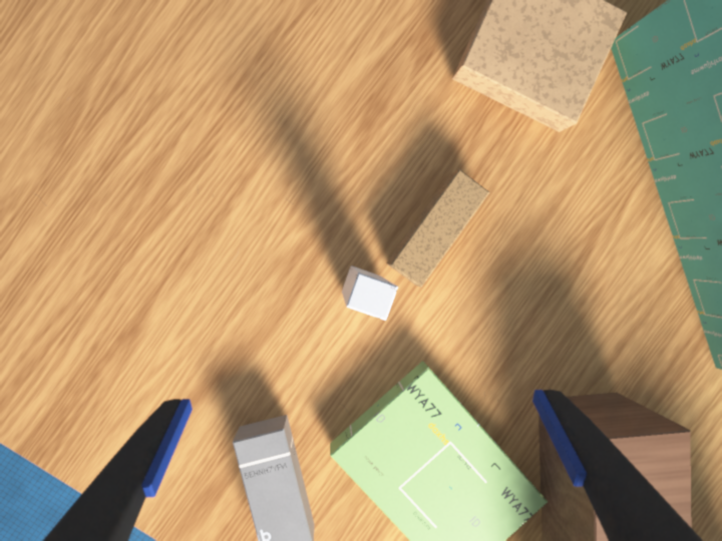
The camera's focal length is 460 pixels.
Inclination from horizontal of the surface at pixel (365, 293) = 0°
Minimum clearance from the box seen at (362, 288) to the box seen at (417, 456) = 2.0 inches
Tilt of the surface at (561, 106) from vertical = 89°
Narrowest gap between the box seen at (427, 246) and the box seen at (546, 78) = 2.1 inches
